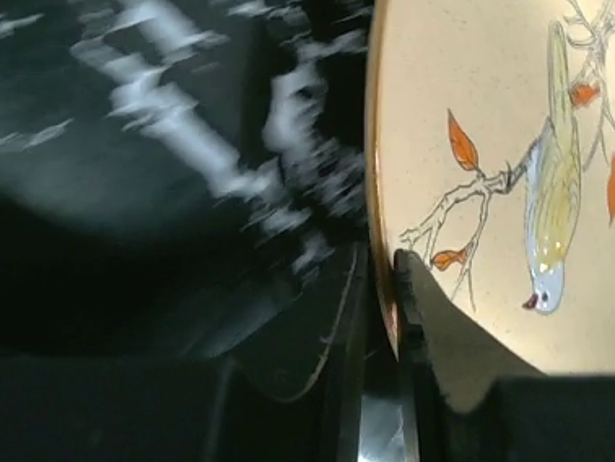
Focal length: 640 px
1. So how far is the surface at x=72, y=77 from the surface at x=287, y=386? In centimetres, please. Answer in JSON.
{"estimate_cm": 8.8}
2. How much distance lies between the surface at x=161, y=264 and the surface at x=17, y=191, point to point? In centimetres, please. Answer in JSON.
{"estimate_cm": 3.3}
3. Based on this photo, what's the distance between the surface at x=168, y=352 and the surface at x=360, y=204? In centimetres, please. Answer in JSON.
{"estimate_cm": 6.5}
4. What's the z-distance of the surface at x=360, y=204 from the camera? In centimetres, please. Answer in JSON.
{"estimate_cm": 17.9}
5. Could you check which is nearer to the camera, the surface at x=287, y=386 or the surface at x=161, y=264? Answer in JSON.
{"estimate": "surface at x=287, y=386"}
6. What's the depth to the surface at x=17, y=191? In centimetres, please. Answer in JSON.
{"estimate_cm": 12.7}
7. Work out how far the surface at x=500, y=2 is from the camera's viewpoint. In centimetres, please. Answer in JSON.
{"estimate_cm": 18.9}
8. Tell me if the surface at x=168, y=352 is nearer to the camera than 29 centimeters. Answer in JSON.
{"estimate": true}
